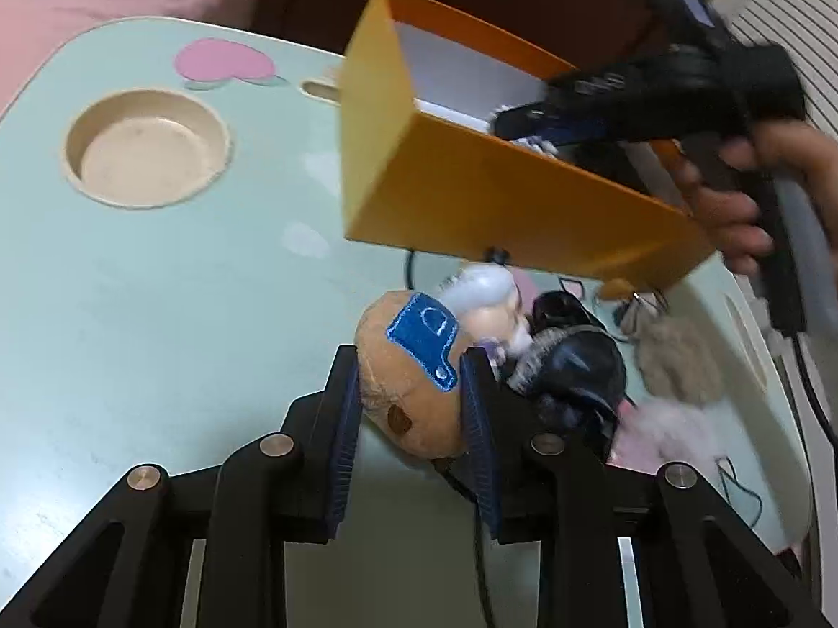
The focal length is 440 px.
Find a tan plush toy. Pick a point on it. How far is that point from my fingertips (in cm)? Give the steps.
Where the fingertips would meet: at (406, 366), depth ≈ 13.1 cm
Tan plush toy: at (411, 344), depth ≈ 11.3 cm
Ahead = object depth − fingertip depth = 11.3 − 13.1 = -1.8 cm
Right of the fingertips ≈ 0.1 cm
Down from the fingertips ≈ -1.1 cm
Distance = √(ahead² + right² + down²) = √((-1.8)² + 0.1² + (-1.1)²) = 2.1 cm
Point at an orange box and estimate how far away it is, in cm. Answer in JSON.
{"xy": [427, 181], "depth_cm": 16.0}
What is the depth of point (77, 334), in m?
0.111
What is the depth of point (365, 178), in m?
0.168
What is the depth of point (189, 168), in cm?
17.5
